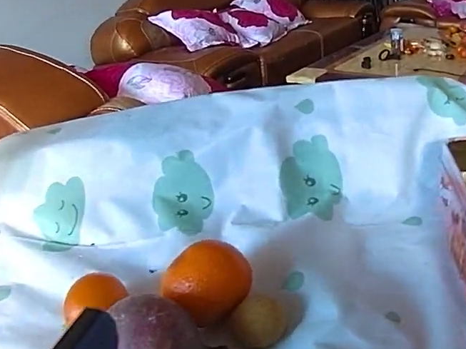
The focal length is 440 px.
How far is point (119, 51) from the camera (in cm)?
225.9
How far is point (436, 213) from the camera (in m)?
0.28
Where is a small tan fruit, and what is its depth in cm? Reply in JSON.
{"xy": [258, 324], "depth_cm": 19.3}
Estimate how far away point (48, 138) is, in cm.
31.9
